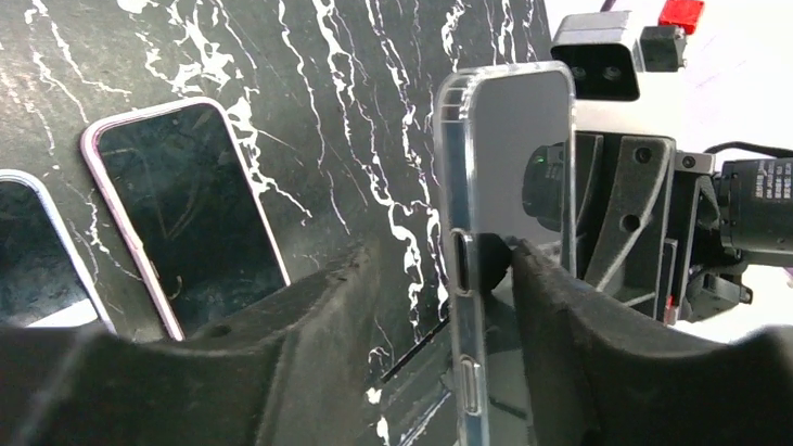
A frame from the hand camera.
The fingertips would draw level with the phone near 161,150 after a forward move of 99 mm.
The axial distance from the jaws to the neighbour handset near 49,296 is 18 mm.
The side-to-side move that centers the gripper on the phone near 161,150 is 158 mm left.
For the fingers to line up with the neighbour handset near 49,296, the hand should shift 186 mm left.
